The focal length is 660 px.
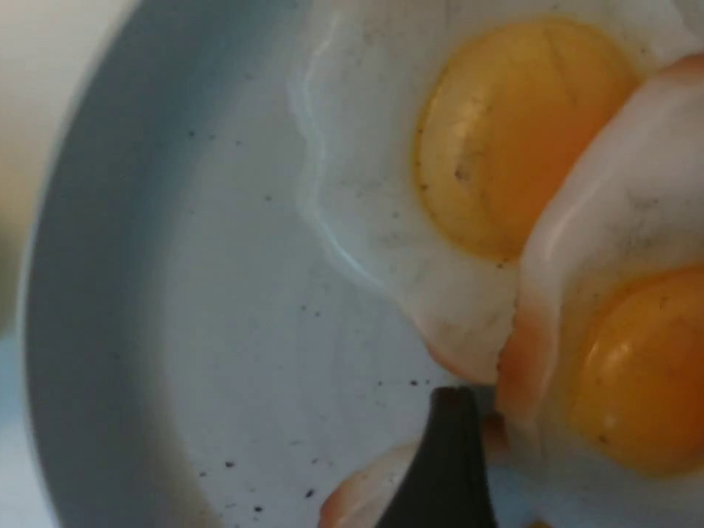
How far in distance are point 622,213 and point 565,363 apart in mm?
25

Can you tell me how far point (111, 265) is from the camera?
0.354ft

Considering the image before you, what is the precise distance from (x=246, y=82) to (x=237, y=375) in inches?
1.95

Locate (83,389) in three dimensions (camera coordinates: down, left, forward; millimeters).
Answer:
(20, 43, 110)

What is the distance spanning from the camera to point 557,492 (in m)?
0.111

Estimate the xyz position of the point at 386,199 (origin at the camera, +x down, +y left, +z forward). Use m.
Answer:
(-0.010, -0.005, 0.105)

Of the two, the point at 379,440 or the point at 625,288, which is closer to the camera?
the point at 625,288

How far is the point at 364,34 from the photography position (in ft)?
0.319

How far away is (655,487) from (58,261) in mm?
104

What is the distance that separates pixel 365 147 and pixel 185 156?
0.028m

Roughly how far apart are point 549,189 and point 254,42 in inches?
1.95

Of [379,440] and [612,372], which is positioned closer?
[612,372]

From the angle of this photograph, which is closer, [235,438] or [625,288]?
[625,288]

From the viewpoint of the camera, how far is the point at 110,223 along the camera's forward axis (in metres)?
0.106

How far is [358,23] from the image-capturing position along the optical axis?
98 mm

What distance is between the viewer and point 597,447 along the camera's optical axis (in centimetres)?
10.6

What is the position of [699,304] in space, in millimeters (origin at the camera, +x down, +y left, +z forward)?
(6, -53, 99)

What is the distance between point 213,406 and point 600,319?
6.7 centimetres

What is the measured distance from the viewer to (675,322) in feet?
0.326

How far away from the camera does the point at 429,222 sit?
0.346 feet

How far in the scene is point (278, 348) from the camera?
0.383ft
